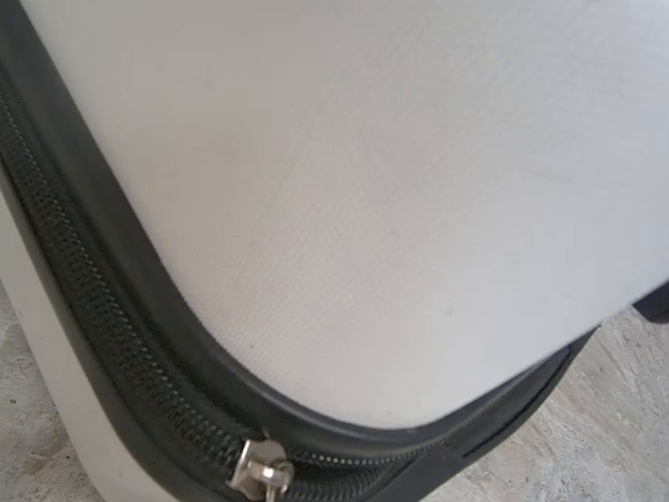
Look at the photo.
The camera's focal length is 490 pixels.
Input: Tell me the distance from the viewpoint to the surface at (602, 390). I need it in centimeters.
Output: 37.8cm.
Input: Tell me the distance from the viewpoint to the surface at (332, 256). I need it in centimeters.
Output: 6.6cm.
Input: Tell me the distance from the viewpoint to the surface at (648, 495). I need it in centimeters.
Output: 33.6cm.
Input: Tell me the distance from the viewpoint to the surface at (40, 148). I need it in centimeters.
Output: 9.3cm.
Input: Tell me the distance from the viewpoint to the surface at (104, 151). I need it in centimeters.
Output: 8.6cm.
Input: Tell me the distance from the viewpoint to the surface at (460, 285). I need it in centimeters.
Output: 6.7cm.
